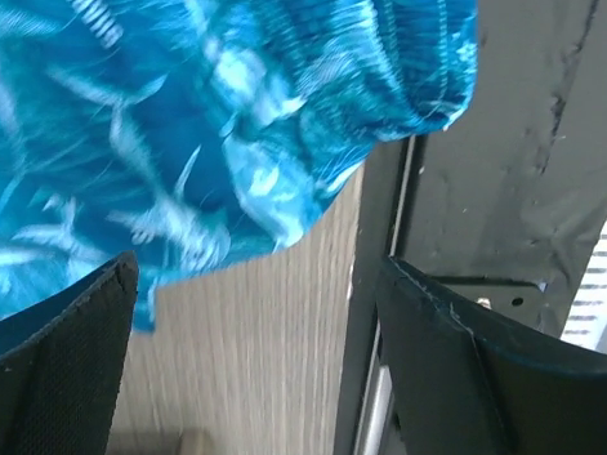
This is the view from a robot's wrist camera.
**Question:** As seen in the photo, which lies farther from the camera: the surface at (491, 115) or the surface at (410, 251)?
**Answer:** the surface at (410, 251)

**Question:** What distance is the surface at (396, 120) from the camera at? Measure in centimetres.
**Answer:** 18.6 centimetres

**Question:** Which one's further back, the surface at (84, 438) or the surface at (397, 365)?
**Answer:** the surface at (397, 365)

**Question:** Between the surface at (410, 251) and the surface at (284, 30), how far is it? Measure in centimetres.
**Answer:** 14.2 centimetres

